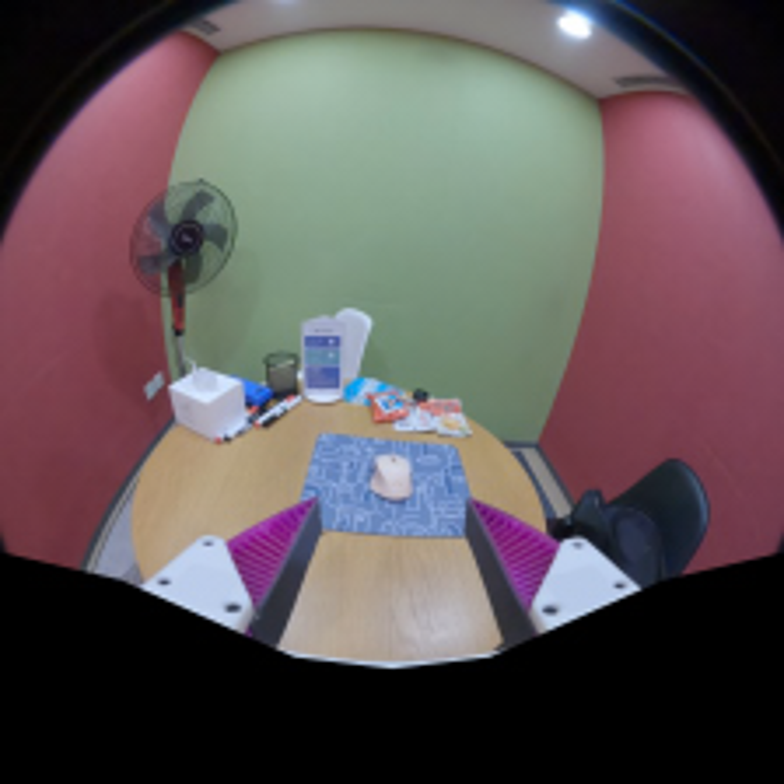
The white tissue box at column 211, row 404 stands five inches high.
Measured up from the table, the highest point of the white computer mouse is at two inches.
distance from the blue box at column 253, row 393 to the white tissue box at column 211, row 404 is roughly six inches
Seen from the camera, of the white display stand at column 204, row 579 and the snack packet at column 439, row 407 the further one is the snack packet.
